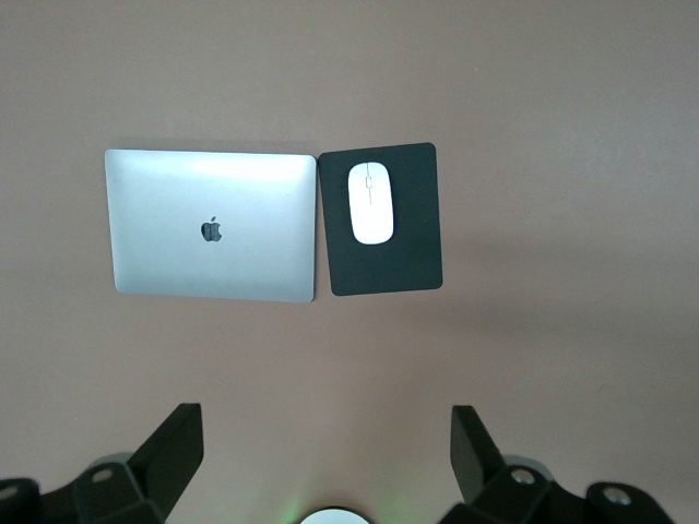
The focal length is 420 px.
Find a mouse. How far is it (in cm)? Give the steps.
Location: (371, 204)
Opposite edges: (367, 163), (374, 243)
Apparent size = sqrt((374 - 367)^2 + (243 - 163)^2) = 80 px
Physical size ≈ 11.3 cm
Depth = focal length * physical size / apparent size = 420 * 11.3 / 80 = 59.3 cm
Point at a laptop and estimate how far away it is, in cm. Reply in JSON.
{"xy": [209, 225], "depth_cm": 61.1}
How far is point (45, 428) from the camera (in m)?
0.698
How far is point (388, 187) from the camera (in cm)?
59.2
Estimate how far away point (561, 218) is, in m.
0.596
